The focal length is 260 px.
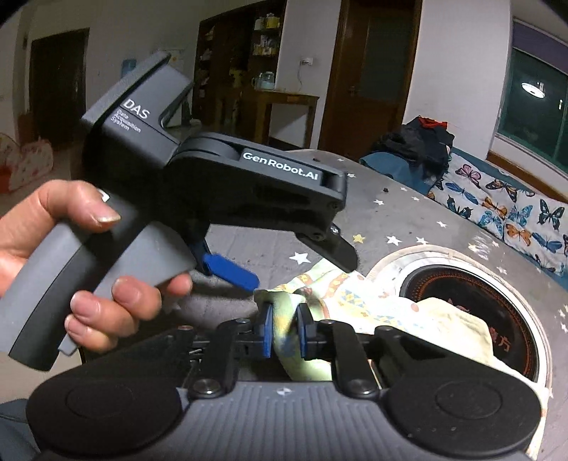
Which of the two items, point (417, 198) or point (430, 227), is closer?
point (430, 227)

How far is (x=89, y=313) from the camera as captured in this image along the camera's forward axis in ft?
0.29

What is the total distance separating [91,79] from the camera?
2.72 m

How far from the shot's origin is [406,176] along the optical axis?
1.45 metres

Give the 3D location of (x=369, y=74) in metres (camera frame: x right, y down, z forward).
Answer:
(0.823, -1.657, 2.066)

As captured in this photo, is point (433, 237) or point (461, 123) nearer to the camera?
point (433, 237)

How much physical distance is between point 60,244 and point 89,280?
2.3 cm

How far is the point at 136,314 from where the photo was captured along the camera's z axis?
110mm

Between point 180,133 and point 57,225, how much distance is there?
13.988 ft

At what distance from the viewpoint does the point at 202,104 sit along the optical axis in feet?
12.97

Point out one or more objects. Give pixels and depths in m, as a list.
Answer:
- butterfly-print cushion (504, 211): 1.305 m
- garment (355, 301): 0.240 m
- black round plate (472, 294): 0.303 m

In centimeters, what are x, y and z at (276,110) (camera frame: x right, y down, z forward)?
(-9.6, -166.1, 293.8)

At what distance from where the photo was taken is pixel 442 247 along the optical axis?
15.29 inches

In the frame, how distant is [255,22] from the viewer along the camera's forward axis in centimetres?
264.8

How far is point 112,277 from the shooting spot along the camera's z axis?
108mm

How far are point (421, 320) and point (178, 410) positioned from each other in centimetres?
23.2

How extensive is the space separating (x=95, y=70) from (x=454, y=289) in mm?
4927

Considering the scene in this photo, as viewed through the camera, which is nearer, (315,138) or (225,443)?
(225,443)
